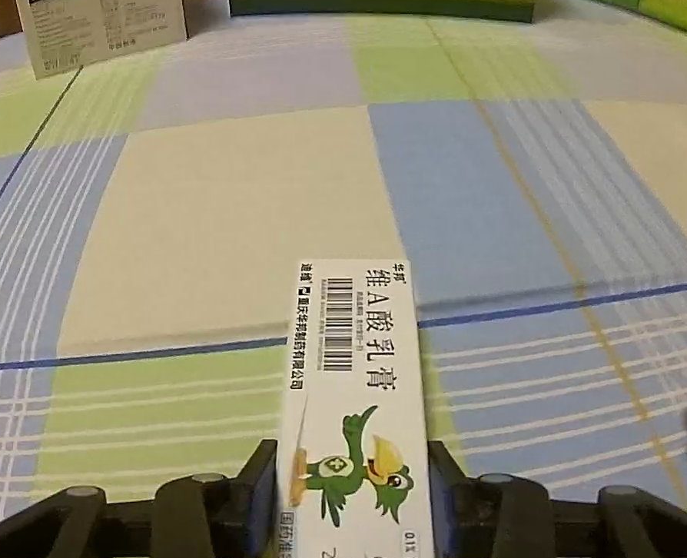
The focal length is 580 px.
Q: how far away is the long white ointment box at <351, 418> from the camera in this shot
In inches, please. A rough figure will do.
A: approximately 6 inches
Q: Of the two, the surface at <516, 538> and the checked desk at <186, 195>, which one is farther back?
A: the checked desk at <186, 195>
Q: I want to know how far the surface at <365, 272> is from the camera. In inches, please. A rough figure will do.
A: approximately 7 inches
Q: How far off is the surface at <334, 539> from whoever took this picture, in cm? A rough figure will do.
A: approximately 12 centimeters
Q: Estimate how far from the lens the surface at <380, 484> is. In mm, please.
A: approximately 130 millimeters
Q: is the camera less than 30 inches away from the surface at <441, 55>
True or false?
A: true
